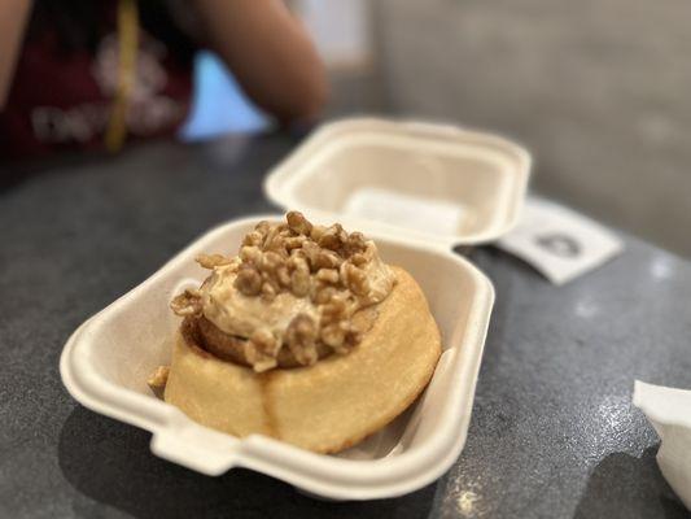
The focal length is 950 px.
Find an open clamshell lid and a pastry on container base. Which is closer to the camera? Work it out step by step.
Open clamshell lid: pixel (405, 181), depth ~ 58.7 cm
Pastry on container base: pixel (318, 387), depth ~ 34.8 cm
Comparison: 34.8 < 58.7
Closer: pastry on container base
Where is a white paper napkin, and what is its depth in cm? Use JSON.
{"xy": [559, 241], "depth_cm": 52.9}
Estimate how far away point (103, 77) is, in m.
0.619
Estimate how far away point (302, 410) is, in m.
0.347
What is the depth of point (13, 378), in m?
0.403
